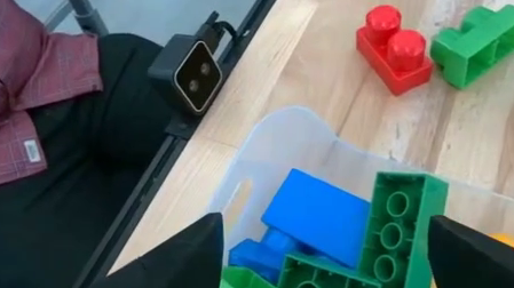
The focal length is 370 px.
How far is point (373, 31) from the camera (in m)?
0.276
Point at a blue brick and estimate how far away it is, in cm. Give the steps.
Pixel: (316, 212)
Endpoints: (307, 245), (334, 187)
Apparent size = √((334 − 307)² + (245 − 187)²) = 64 px
True size ≈ 3.7 cm
Distance from the camera = focal length × true size / apparent size = 370 × 3.7 / 64 = 21.4 cm
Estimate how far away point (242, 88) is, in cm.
31.3
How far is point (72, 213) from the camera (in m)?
0.531
